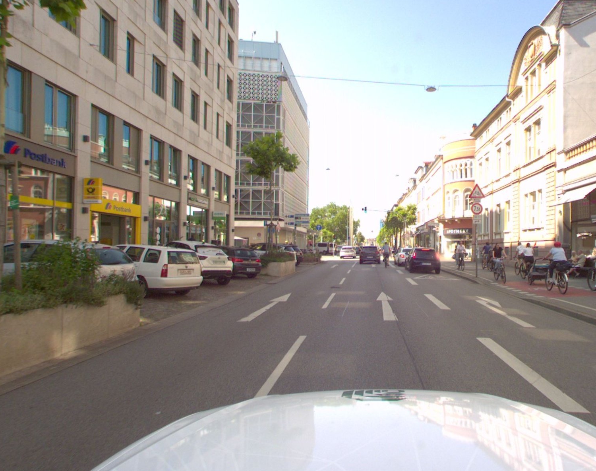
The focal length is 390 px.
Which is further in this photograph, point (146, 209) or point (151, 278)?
point (146, 209)

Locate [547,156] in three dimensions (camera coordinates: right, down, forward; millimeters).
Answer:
(14292, -4506, 19982)

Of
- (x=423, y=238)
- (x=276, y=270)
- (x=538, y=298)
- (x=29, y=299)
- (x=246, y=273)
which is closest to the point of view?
(x=29, y=299)

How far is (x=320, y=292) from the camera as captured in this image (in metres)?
13.1

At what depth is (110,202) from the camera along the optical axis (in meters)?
22.0

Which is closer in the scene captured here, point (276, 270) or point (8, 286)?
point (8, 286)

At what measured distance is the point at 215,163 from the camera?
3530 cm

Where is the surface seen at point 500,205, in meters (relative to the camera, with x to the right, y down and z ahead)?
(15.89, -2.37, 27.93)

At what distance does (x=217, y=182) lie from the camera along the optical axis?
1433 inches

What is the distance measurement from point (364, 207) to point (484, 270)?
29.3 metres

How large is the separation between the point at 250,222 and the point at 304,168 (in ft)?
88.9

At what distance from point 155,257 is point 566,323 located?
34.7ft

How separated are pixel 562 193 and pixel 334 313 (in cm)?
1615

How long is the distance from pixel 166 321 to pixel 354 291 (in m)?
6.20

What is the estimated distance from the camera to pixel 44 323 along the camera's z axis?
6.00 metres

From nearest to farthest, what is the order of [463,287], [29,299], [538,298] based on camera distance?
[29,299] < [538,298] < [463,287]

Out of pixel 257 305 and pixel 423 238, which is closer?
pixel 257 305

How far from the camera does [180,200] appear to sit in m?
29.3

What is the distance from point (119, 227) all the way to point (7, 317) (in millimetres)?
19053

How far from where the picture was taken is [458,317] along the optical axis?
310 inches

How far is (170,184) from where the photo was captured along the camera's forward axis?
28.2 m

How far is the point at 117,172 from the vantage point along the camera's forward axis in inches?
894

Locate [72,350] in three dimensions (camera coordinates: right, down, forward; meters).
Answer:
(-3.28, 1.71, 6.48)
